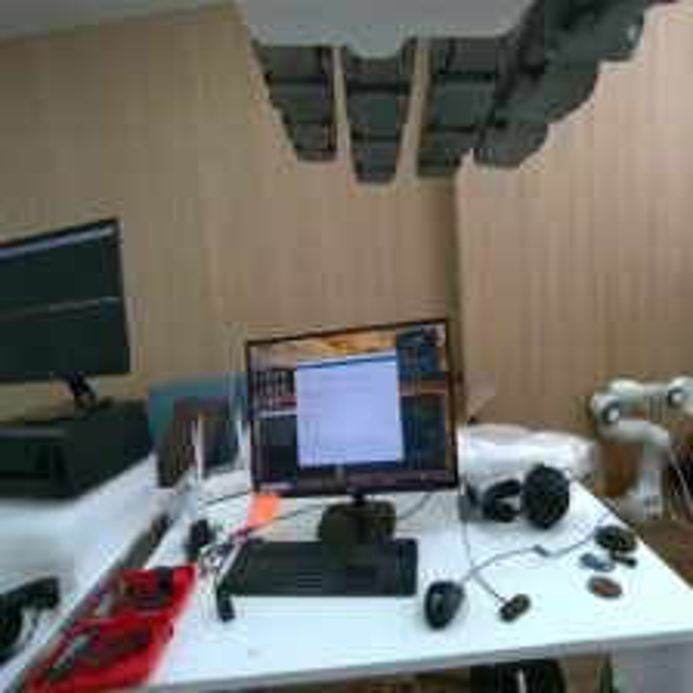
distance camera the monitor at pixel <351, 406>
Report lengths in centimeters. 107.7
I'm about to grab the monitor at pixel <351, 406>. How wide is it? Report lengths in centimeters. 51.7
